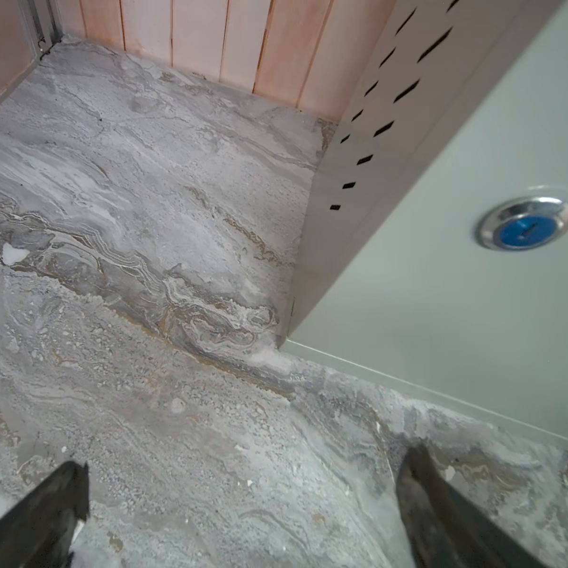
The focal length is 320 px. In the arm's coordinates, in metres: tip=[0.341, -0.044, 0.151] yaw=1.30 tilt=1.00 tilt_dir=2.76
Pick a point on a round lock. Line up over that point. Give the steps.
Round lock: at (526, 228)
Spot straight below the gripper: (199, 485)
Gap right in the picture: about 0.104 m
Gap up in the picture: about 0.074 m
Picture right, in the arm's axes = (cos(yaw), sin(yaw)) = (cos(1.30), sin(1.30)) = (0.267, 0.964)
Picture up, in the arm's axes = (-sin(yaw), cos(yaw)) = (-0.964, 0.267)
Move = gap right * picture right + gap up * picture up = 0.104 * (0.267, 0.964) + 0.074 * (-0.964, 0.267) = (-0.044, 0.120) m
New position = tip + move = (0.341, -0.044) + (-0.044, 0.120) = (0.297, 0.076) m
Length of the move = sqrt((-0.044)^2 + 0.120^2) = 0.128 m
Lined up before moving (within 0.02 m)? 0.128 >= 0.02, so no
